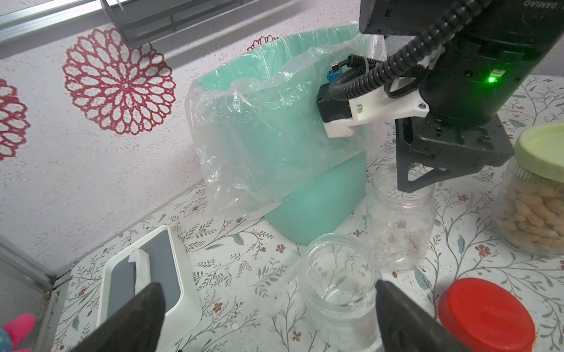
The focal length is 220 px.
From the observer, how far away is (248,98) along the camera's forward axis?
0.193m

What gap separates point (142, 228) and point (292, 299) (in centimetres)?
40.5

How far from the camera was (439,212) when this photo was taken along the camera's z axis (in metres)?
0.353

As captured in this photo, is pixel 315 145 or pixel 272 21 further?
pixel 272 21

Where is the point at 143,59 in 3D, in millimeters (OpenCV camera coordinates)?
(-301, -238, 463)

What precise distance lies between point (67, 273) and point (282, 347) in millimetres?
534

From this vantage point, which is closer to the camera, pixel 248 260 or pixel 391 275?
pixel 391 275

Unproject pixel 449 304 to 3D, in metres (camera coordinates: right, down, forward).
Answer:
(0.178, 0.127, 0.245)

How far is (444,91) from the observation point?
0.163 m

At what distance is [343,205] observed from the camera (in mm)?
365

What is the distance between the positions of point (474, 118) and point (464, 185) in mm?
265

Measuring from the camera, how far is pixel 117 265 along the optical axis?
0.381 metres

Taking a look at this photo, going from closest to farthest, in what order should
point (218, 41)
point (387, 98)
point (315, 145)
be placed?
1. point (387, 98)
2. point (315, 145)
3. point (218, 41)

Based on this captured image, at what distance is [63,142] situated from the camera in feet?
1.445

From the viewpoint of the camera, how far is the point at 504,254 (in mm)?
289

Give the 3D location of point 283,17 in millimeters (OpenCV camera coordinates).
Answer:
(4, -420, 610)

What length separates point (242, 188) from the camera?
25.8 centimetres

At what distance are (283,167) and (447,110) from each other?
0.150m

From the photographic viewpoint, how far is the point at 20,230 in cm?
45.9

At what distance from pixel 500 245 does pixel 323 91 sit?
30.5cm

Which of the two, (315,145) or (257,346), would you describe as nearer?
(315,145)

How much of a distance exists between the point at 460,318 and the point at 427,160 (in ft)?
0.536

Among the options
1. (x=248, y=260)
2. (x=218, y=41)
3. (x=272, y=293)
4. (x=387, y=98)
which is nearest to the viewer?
(x=387, y=98)
